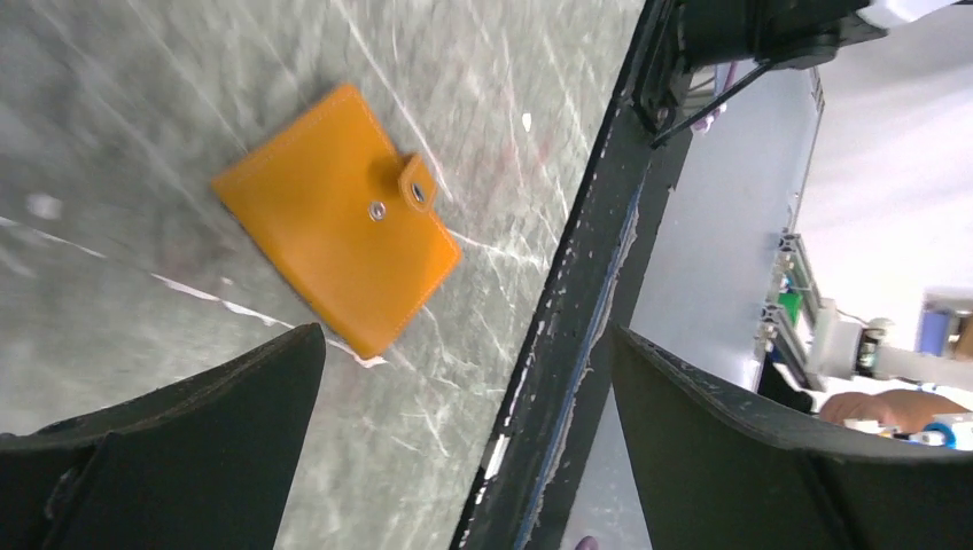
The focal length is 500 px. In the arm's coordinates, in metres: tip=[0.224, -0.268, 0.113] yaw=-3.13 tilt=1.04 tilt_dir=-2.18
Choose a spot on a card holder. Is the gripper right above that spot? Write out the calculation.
Card holder: pixel (339, 235)
Where the gripper would land: (322, 300)
Offset right in the picture: about 0.007 m
Offset up in the picture: about 0.028 m
Picture right, in the arm's axes = (cos(yaw), sin(yaw)) = (cos(-3.13), sin(-3.13)) = (-1.000, -0.012)
Picture up, in the arm's axes = (-sin(yaw), cos(yaw)) = (0.012, -1.000)
Move = offset right * picture right + offset up * picture up = 0.007 * (-1.000, -0.012) + 0.028 * (0.012, -1.000) = (-0.007, -0.028) m
New position = tip + move = (0.224, -0.268) + (-0.007, -0.028) = (0.217, -0.296) m
Distance to move = sqrt((-0.007)^2 + (-0.028)^2) = 0.029 m
Lined up (within 0.02 m)? 0.029 >= 0.02, so no
